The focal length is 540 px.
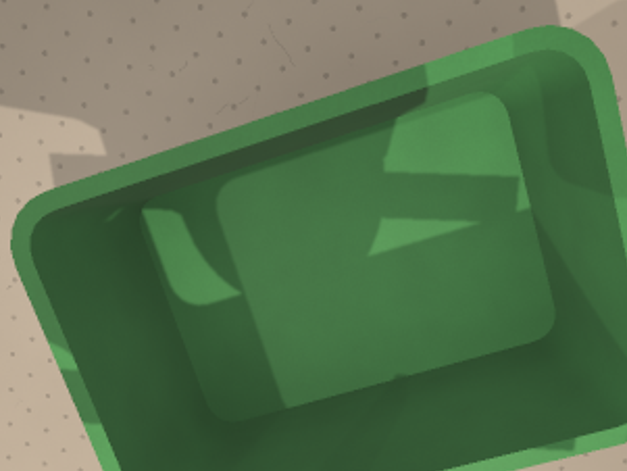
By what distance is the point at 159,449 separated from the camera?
0.521 feet

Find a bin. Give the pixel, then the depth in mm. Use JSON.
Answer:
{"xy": [357, 294], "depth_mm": 193}

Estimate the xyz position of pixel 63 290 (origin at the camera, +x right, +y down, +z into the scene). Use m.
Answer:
(-0.064, 0.015, 0.140)

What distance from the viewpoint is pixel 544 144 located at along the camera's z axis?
0.503ft

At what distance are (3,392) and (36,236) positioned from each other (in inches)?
4.53

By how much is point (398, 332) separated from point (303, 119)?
9.9 cm

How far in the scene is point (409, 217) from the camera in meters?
0.19

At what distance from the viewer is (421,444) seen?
14.4cm

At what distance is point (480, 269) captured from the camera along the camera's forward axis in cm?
18.8

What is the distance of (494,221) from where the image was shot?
0.608ft

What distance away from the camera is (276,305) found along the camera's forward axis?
0.642 feet

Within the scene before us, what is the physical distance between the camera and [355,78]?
0.19 meters

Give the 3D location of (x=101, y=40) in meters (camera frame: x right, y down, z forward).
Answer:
(-0.072, -0.066, 0.193)
